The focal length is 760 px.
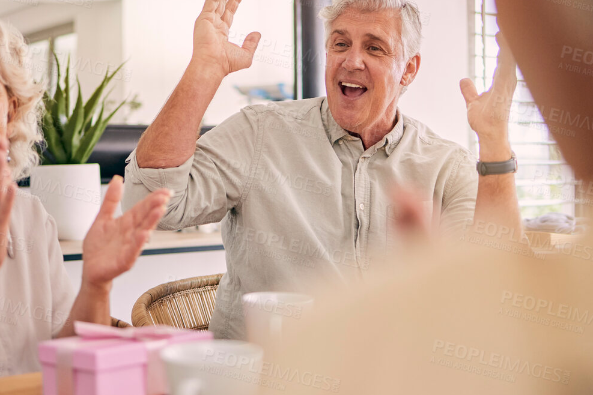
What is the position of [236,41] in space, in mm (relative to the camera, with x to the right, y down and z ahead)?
(-190, -494, 2376)

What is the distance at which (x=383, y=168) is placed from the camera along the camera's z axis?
1.62 meters

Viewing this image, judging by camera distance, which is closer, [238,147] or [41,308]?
[41,308]

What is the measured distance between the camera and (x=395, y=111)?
5.68 ft

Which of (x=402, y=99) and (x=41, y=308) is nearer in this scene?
(x=41, y=308)

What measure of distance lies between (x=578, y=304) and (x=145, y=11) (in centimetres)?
204

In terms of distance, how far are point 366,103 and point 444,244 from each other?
4.50ft

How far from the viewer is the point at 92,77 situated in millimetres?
2041

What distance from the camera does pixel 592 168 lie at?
31cm

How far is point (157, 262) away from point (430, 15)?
1328 millimetres

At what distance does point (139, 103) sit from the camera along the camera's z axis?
2.14 metres

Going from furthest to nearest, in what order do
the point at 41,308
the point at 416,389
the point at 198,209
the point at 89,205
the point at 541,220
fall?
the point at 541,220 > the point at 89,205 > the point at 198,209 > the point at 41,308 > the point at 416,389

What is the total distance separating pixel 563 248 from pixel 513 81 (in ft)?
0.37

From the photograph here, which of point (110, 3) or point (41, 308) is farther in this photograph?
point (110, 3)

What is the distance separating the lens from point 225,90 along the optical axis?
232cm

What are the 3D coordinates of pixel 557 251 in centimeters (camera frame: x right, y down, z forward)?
(10, 2, 30)

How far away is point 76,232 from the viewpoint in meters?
1.86

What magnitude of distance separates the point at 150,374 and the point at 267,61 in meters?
1.72

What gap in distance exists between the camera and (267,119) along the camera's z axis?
1.65 meters

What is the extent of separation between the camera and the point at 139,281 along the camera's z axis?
213 cm

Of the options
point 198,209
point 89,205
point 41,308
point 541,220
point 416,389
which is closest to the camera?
point 416,389

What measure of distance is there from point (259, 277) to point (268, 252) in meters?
0.05

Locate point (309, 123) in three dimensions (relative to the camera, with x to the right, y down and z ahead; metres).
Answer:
(0.03, -0.16, 1.66)
